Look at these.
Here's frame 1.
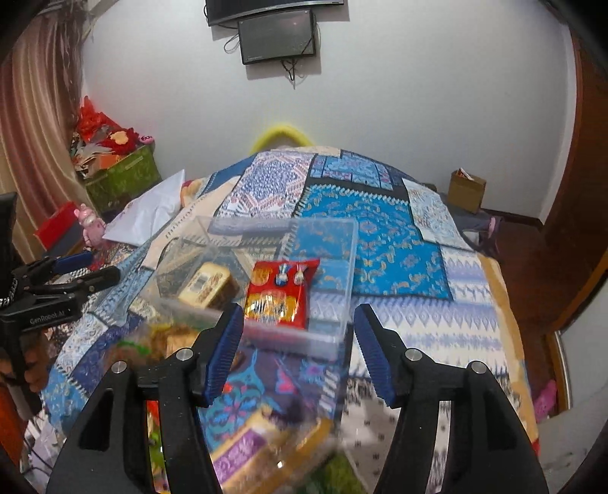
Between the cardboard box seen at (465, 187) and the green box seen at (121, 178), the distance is 1.984 metres.
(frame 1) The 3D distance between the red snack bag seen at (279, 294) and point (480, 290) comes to 0.298 metres.
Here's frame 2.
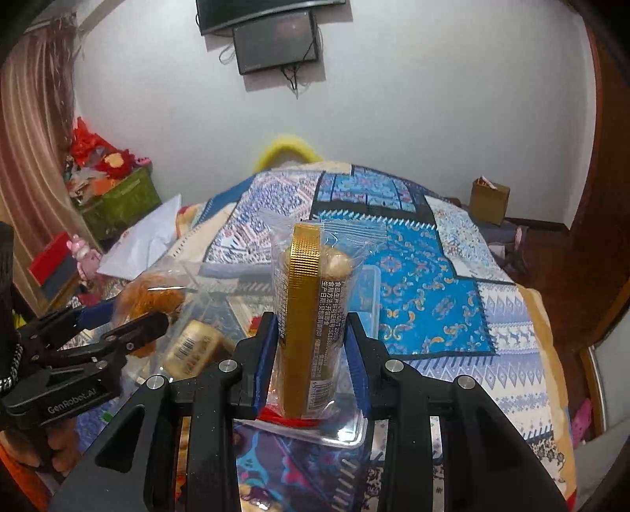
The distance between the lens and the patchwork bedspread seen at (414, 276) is 0.292 metres.
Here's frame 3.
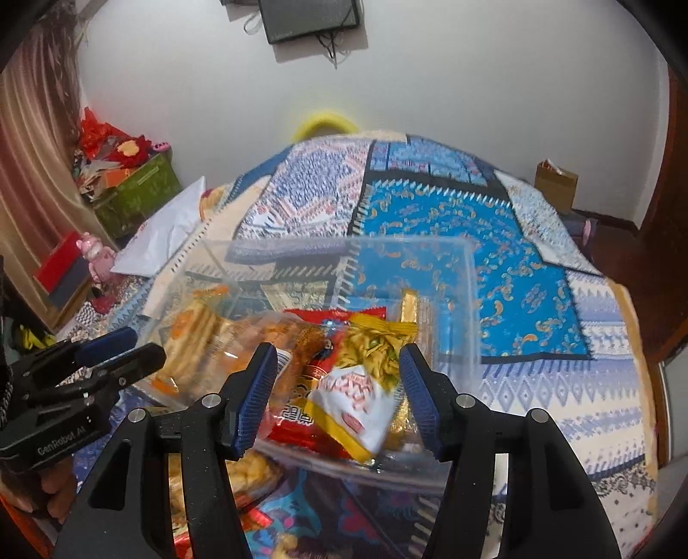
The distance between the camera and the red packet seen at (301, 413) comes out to 0.167 metres.
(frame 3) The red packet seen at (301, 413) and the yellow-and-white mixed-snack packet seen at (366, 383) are 0.057 metres apart.
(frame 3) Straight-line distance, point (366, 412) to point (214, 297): 0.165 metres.
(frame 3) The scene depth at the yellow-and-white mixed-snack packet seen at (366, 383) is 0.143 metres.
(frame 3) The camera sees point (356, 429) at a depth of 0.130 metres.
